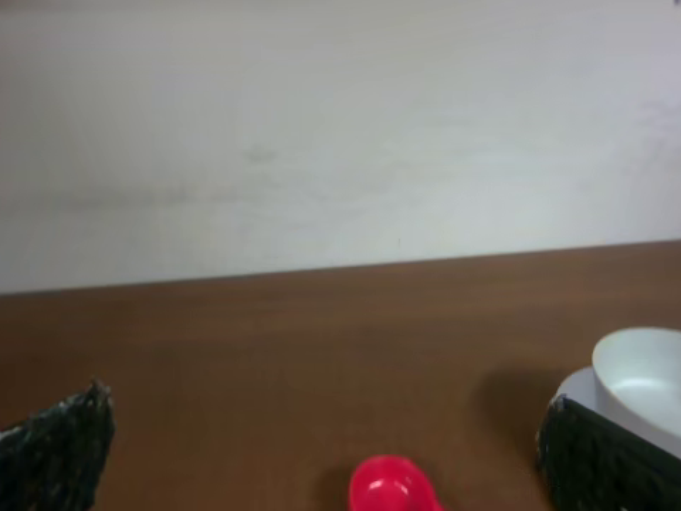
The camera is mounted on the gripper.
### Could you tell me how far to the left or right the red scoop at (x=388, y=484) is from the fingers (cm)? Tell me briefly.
For the red scoop at (x=388, y=484): 3.9 centimetres to the right.

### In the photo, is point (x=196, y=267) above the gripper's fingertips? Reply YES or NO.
YES.

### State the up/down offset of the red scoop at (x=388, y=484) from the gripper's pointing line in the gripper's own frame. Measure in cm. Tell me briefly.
Just 22.4 centimetres down.

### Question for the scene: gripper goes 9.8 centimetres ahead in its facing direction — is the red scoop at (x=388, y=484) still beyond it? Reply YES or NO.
YES

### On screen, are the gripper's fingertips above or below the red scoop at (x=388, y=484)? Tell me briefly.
The gripper's fingertips appear above the red scoop at (x=388, y=484) in the photo.

